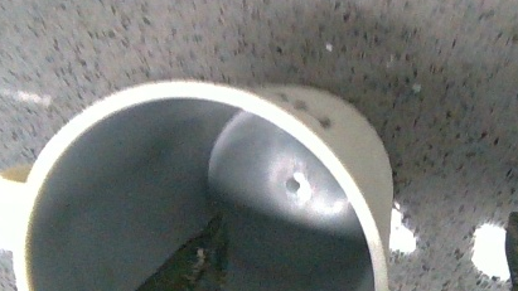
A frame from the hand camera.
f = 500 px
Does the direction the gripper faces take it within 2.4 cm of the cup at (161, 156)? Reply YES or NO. NO
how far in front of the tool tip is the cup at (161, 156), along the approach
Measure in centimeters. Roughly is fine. 5 cm
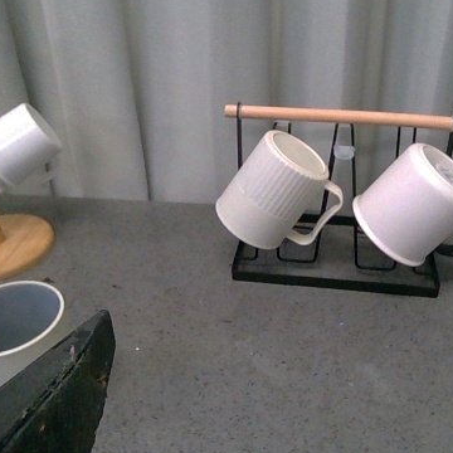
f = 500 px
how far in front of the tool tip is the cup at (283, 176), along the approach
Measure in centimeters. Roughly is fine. 35 cm
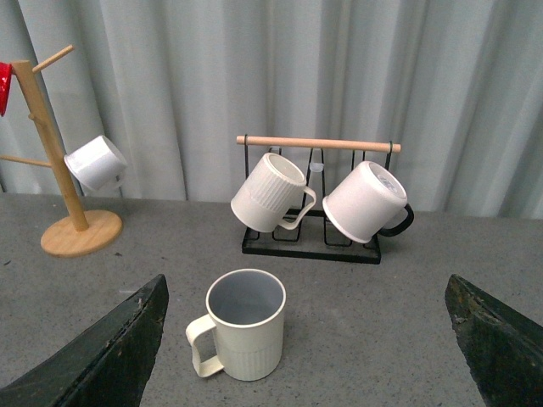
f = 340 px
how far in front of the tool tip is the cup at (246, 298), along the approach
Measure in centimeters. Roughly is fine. 22 cm
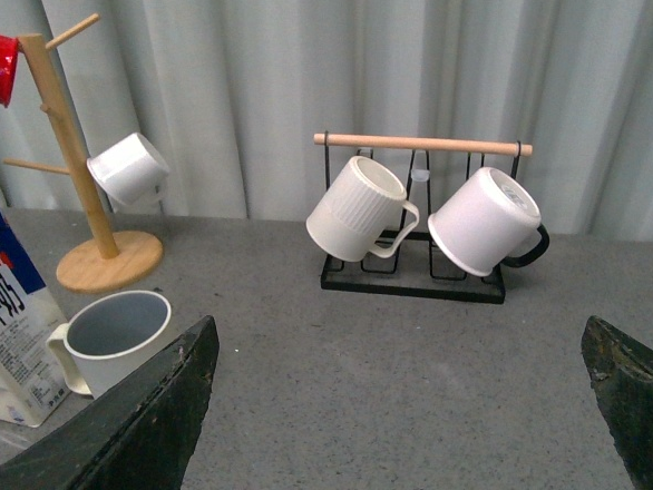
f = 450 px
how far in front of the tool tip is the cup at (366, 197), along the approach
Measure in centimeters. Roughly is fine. 34 cm
